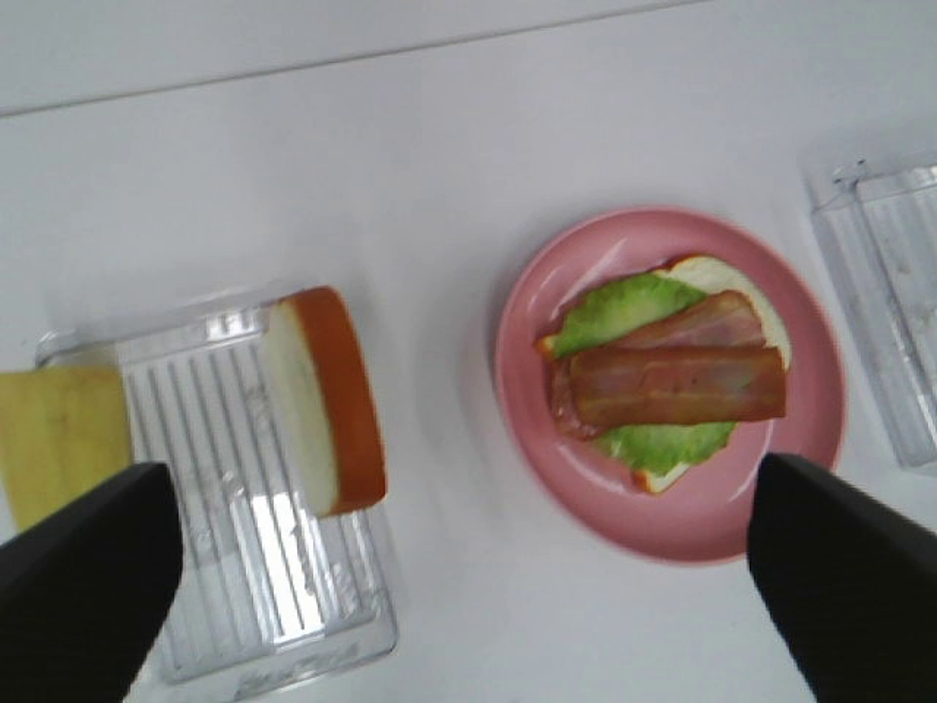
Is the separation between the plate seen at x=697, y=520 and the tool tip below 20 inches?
Yep.

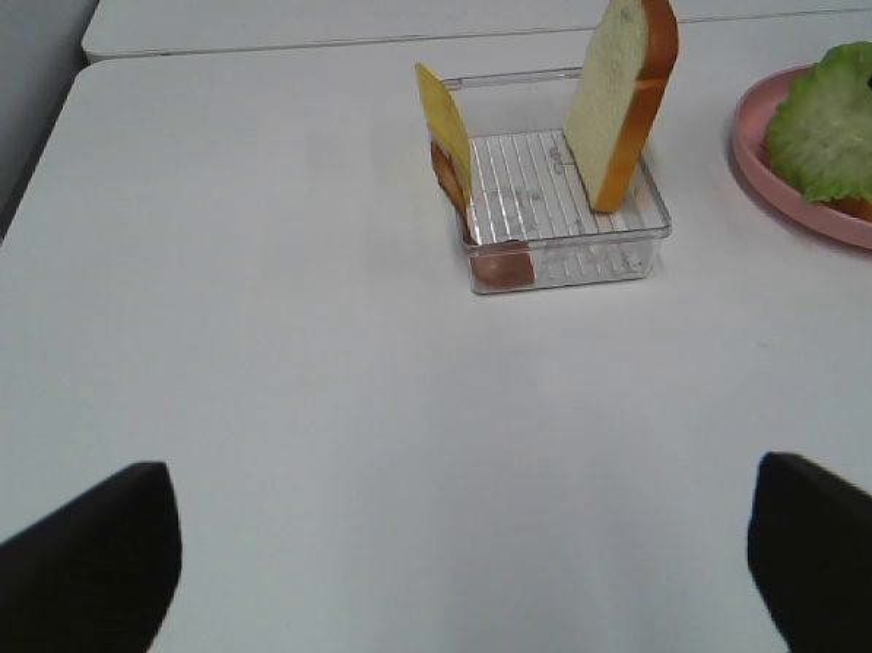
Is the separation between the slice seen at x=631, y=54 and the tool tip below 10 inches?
Nope.

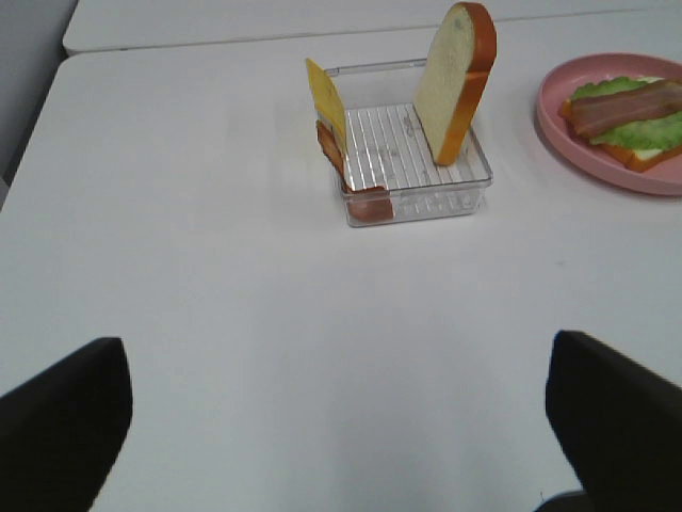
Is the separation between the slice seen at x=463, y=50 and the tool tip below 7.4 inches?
Nope.

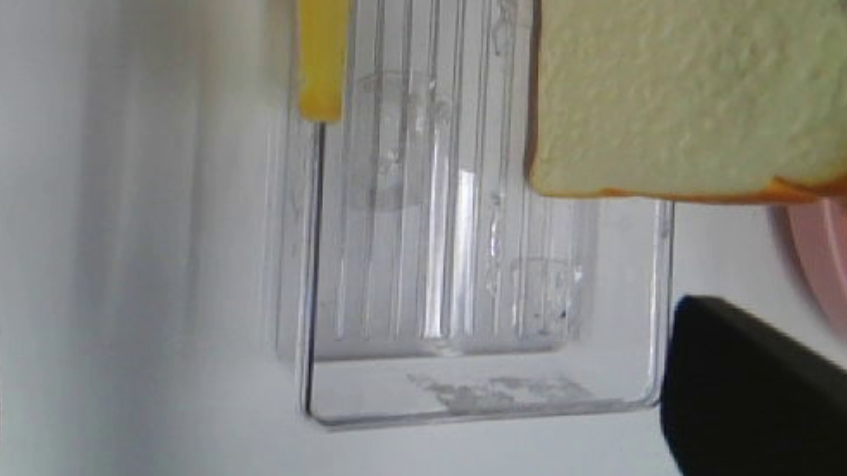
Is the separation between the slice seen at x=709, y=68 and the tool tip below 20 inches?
Yep.

